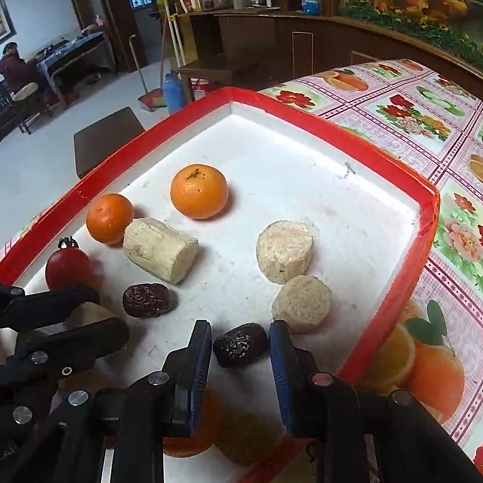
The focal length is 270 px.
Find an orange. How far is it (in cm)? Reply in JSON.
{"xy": [199, 188], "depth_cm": 14.9}
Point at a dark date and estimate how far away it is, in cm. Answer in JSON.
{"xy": [143, 300], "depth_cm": 13.1}
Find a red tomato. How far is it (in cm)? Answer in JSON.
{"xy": [68, 266], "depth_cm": 13.4}
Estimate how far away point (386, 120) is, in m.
0.228
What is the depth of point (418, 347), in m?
0.121
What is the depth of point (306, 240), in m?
0.133
